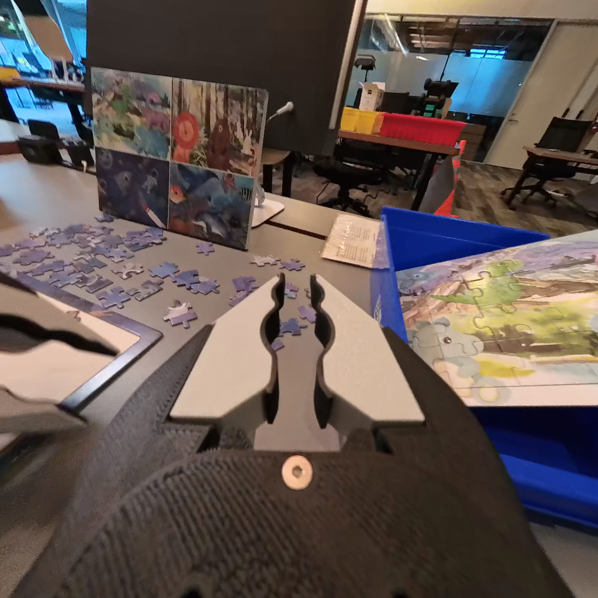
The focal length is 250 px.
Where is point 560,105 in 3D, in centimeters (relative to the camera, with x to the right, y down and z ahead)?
(485.9, -359.3, 465.7)

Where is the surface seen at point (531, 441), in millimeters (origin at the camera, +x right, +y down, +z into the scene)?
(197, 121, 213)

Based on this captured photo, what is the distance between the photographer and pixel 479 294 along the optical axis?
0.27 metres

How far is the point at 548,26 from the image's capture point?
4.23 metres

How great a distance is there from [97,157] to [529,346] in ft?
2.14

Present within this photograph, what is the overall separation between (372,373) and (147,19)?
23.89 inches

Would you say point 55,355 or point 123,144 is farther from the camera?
point 123,144

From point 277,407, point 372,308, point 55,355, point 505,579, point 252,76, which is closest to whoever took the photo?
point 505,579

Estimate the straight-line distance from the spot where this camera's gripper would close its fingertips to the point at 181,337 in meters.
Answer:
0.17

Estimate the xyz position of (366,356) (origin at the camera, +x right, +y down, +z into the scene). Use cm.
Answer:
(2.2, 1.9, 8.2)

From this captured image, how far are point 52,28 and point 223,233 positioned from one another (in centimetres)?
289.4

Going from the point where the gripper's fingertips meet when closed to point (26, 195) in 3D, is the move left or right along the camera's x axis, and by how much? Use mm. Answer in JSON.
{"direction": "left", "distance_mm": 540}

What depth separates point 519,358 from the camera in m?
0.21

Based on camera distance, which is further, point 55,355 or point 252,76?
point 252,76

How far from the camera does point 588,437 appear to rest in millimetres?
219

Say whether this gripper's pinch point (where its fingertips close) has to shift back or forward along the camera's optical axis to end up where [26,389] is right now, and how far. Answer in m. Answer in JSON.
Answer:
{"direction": "forward", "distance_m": 0.051}

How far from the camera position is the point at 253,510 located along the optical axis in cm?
4.5

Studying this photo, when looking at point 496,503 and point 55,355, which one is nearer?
point 496,503

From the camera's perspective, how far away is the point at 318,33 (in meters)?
0.34

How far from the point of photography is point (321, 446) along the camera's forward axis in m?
0.20

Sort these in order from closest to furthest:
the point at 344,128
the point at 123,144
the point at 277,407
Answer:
the point at 277,407 < the point at 123,144 < the point at 344,128

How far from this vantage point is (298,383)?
23.5 centimetres

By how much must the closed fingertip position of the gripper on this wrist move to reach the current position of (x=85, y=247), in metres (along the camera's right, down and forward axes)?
(-0.318, -0.062, 0.222)

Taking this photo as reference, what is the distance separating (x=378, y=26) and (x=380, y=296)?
701.7cm

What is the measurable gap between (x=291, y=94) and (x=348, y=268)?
265 millimetres

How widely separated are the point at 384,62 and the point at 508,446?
265.13 inches

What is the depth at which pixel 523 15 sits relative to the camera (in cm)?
415.0
